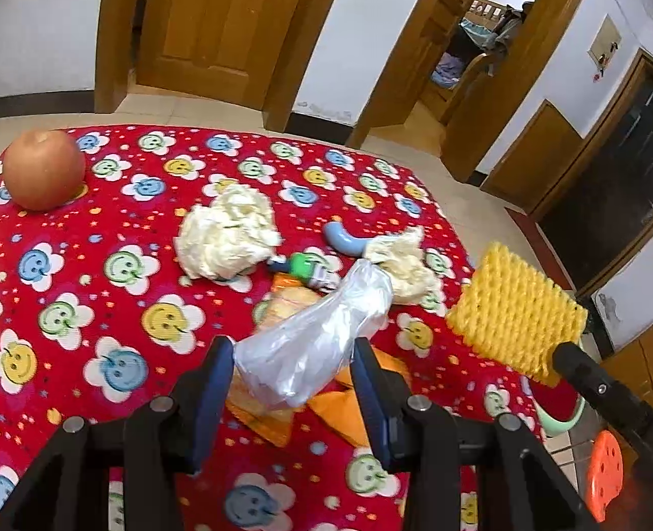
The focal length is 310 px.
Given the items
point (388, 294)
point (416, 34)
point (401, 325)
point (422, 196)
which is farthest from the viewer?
point (416, 34)

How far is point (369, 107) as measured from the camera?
145.9 centimetres

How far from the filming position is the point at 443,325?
0.876 feet

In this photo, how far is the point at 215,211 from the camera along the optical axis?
194mm

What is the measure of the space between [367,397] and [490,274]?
0.096 metres

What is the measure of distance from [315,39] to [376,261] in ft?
4.276

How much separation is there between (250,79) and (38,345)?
5.347ft

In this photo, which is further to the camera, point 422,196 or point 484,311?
point 422,196

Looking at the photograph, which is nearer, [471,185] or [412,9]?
[412,9]

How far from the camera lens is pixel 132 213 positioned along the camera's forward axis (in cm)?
20.9

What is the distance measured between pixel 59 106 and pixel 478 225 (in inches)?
94.09

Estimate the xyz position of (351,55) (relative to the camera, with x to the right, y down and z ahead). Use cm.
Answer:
(13.9, -95.3, 119.6)

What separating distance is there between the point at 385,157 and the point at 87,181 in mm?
1729

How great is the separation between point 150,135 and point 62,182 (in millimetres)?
127

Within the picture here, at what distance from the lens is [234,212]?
19.3cm

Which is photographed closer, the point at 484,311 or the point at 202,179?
the point at 484,311

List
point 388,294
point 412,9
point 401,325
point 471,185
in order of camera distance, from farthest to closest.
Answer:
point 471,185
point 412,9
point 401,325
point 388,294

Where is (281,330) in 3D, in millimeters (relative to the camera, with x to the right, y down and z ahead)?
(-17, 24, 114)

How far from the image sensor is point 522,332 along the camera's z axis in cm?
13.9

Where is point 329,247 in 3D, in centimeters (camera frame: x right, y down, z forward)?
(0.3, -1.6, 27.0)

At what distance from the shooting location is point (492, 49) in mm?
2255

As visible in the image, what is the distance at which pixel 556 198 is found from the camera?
85.10 inches

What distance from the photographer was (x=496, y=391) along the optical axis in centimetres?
24.3
